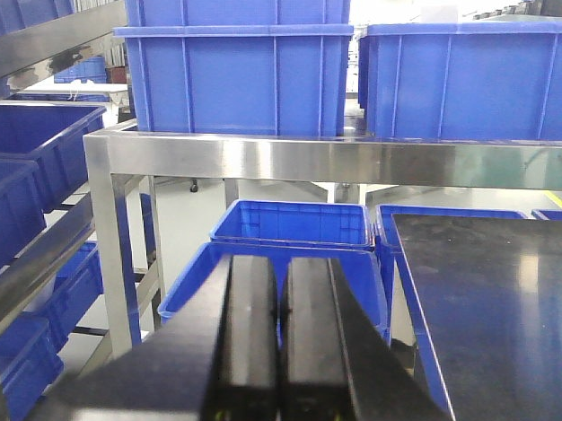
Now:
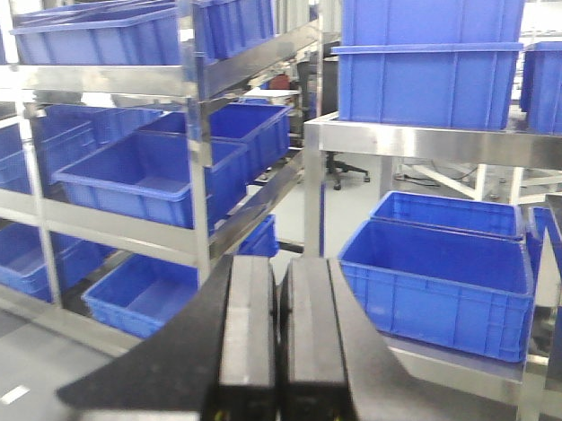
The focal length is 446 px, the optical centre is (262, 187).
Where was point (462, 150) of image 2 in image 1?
[294, 166]
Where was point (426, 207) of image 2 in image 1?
[276, 214]
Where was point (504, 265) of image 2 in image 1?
[356, 278]
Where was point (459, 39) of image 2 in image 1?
[276, 20]
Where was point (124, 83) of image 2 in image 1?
out of view
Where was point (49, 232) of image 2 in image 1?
out of view
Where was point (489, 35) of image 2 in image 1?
[313, 14]
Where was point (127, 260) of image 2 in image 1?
out of view
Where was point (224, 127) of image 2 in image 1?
[22, 135]
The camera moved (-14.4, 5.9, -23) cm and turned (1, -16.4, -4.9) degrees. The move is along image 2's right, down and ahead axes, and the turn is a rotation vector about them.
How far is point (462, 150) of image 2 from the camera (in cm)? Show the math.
Same point in image 1: (294, 166)
Lens distortion: small
Without the rotation = (294, 166) rotated by (-1, 16.4, 4.9) degrees = (430, 181)
Parallax in x = 430 - 462 = -32 px
Pixels from centre = 430 - 262 = 168 px
Depth = (focal length * move right - pixels from centre * move ahead) / parallax = (446 * (-14.4) - 168 * (-23)) / (-32) = (-6422.4 - (-3864)) / (-32) = -2558.4 / (-32) = 80.0 cm
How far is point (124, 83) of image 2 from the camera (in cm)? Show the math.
Same point in image 1: out of view, so can't triangulate
Depth ~ 109.1 cm
